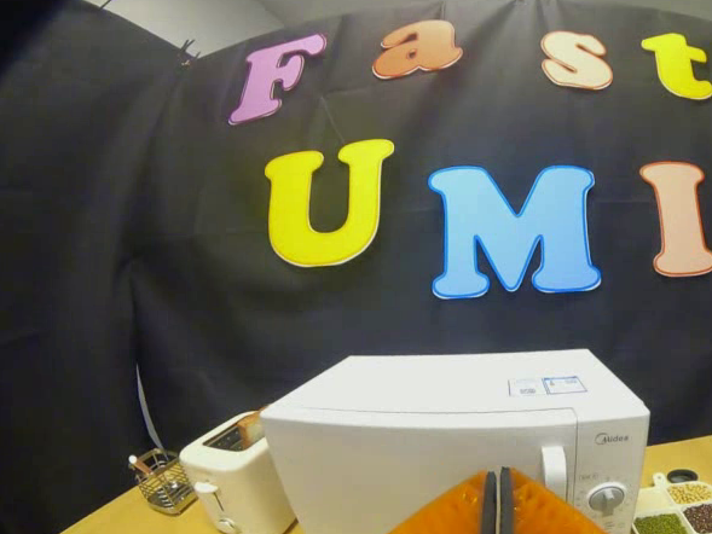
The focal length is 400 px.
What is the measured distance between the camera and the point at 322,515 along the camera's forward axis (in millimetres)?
378

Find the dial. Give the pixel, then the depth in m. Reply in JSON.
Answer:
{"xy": [607, 497], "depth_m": 0.255}

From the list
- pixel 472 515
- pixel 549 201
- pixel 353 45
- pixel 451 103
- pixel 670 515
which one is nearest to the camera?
pixel 472 515

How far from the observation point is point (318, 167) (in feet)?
2.986

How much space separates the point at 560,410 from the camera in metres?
0.297

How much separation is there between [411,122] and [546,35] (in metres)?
0.451

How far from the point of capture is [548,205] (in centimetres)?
73.3

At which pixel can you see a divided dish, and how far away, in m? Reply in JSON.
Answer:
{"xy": [684, 515], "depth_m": 0.271}

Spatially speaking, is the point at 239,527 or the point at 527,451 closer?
the point at 527,451

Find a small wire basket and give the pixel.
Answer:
(161, 480)

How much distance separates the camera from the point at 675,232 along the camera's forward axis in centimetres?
63.1

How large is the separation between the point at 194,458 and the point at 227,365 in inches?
19.00

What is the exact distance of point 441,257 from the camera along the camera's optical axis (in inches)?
31.42

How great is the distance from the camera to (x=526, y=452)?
290 mm

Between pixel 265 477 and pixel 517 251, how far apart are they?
64.8cm

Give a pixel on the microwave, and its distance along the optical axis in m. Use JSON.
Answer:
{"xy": [450, 446], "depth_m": 0.314}

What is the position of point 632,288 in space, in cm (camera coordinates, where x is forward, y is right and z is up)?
(65.7, 55.1, -3.8)

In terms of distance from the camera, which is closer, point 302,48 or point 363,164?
point 363,164

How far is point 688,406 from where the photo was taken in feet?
1.815

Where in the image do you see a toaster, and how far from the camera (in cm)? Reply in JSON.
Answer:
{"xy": [237, 488], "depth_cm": 42.1}

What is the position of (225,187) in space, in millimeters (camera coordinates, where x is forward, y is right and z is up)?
(977, -353, 234)

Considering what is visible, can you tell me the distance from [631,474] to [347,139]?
35.66 inches
